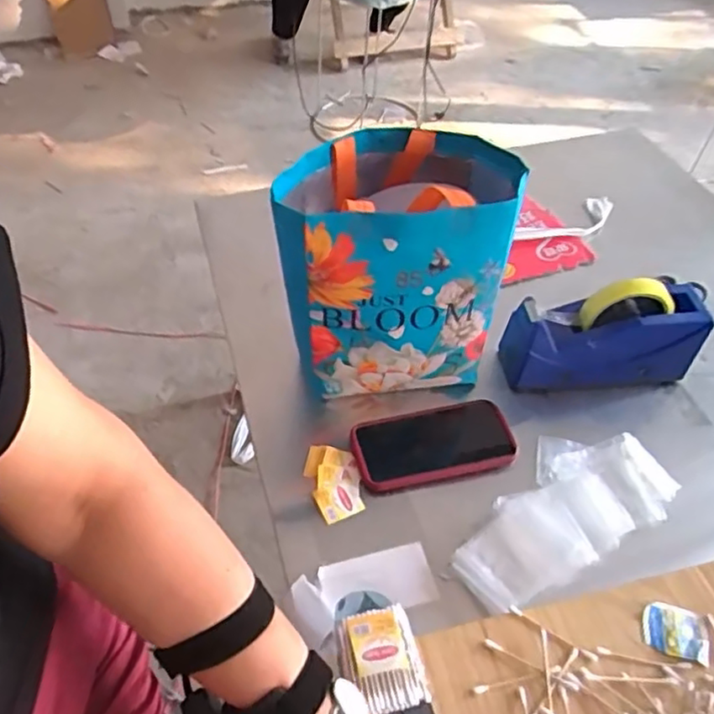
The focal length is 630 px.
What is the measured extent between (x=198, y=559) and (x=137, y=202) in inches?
64.69

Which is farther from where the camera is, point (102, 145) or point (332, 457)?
point (102, 145)

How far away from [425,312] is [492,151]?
0.583 feet

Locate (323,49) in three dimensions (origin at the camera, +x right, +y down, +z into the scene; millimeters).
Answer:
(-131, -1154, 2410)

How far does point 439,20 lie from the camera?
2.44 meters

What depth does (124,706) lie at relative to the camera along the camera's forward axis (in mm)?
399

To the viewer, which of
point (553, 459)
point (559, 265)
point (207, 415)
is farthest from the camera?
point (207, 415)

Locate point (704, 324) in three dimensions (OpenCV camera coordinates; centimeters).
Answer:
(37.9, -3.4, 73.2)

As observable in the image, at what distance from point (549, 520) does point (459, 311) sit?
0.733 feet

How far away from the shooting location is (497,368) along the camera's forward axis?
0.80 meters

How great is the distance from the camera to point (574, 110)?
2.27 m

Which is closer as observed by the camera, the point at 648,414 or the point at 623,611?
the point at 623,611

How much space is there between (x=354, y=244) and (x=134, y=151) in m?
1.69

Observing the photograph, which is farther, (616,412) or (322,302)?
(616,412)

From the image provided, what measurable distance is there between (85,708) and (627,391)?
2.159 ft

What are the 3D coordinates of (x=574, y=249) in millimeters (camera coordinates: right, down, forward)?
(313, -155, 956)

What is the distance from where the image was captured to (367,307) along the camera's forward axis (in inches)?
25.34

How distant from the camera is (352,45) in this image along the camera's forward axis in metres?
2.32

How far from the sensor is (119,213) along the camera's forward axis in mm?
1752

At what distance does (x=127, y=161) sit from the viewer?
77.75 inches

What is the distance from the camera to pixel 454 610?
591 millimetres

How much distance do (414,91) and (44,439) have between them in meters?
2.28

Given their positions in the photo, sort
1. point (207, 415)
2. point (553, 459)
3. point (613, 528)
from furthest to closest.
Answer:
point (207, 415)
point (553, 459)
point (613, 528)
